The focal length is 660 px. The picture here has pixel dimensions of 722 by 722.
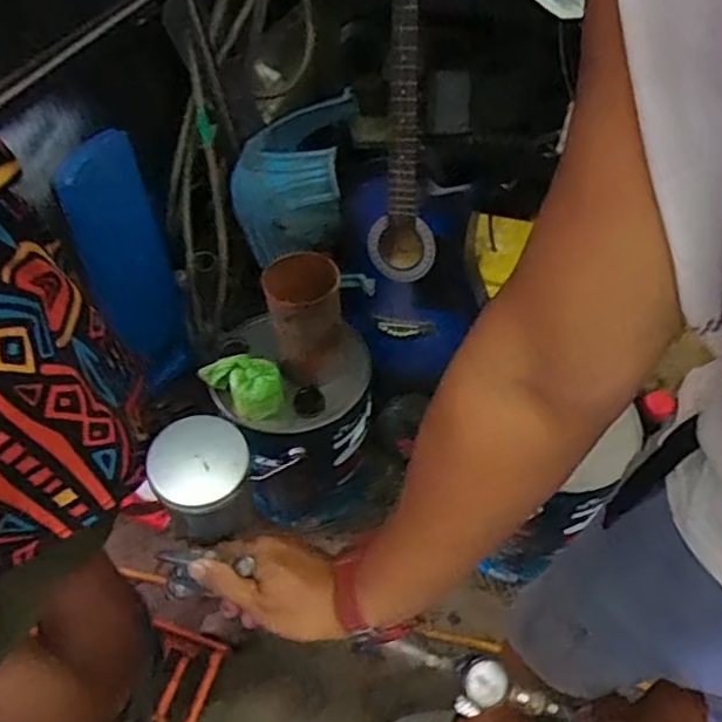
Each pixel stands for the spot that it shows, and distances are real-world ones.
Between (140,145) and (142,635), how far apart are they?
99.7cm

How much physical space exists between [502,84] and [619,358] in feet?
3.686

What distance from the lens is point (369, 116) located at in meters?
1.308

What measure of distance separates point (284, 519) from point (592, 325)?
1125 mm

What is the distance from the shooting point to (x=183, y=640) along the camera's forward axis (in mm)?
1157

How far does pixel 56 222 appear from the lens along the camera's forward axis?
50.17 inches

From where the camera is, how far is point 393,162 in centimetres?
122.6

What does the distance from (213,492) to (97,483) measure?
0.086 metres

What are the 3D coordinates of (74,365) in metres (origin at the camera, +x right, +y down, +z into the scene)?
(-0.201, 0.003, 0.464)

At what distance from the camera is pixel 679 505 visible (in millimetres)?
529

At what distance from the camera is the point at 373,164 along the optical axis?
1259 mm

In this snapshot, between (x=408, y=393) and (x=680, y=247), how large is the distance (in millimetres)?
1140

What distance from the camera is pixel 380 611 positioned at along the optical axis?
465 millimetres

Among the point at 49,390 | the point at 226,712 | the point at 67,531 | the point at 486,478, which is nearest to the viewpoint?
the point at 486,478

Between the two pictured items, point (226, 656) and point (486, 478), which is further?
point (226, 656)

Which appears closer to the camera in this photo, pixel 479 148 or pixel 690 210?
pixel 690 210

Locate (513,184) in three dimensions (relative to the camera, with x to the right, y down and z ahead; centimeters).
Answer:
(29.9, -34.5, 130.8)

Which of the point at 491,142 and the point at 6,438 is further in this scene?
the point at 491,142

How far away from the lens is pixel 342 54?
145.0 cm

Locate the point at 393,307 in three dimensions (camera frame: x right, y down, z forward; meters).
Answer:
(0.063, -0.105, 1.311)

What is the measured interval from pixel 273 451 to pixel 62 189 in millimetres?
622

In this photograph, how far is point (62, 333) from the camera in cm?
46.6

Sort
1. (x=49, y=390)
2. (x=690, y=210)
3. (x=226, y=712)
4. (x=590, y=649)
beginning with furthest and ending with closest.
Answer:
(x=226, y=712)
(x=590, y=649)
(x=49, y=390)
(x=690, y=210)
